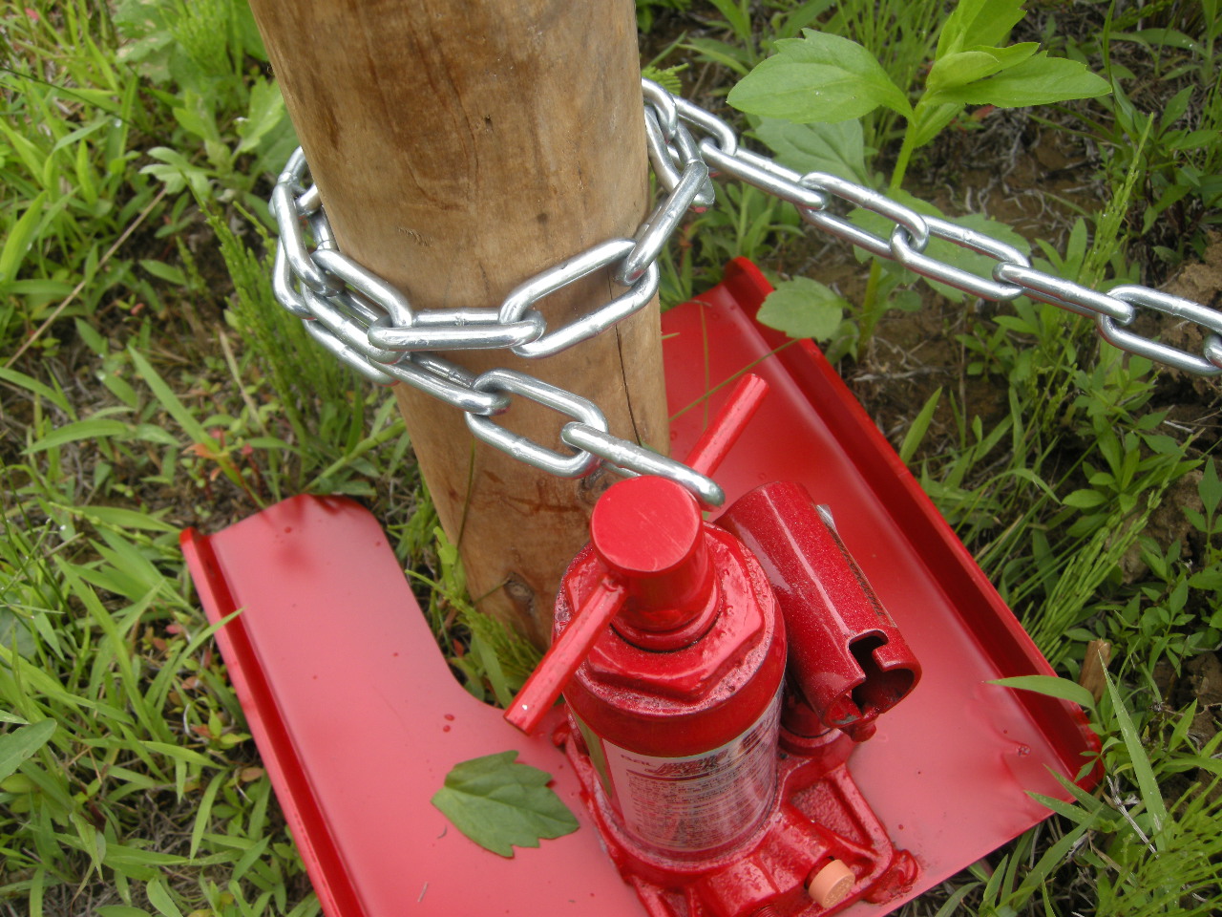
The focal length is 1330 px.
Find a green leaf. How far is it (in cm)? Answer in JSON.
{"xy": [817, 81], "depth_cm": 61.2}
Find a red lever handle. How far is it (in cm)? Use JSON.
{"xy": [566, 655], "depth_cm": 43.6}
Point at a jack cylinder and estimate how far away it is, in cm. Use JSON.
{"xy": [675, 671], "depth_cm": 48.7}
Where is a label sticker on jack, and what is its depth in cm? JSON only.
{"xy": [698, 789], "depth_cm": 53.6}
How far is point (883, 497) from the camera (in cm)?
71.4
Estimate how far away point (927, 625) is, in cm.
67.7
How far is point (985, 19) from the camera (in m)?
0.609
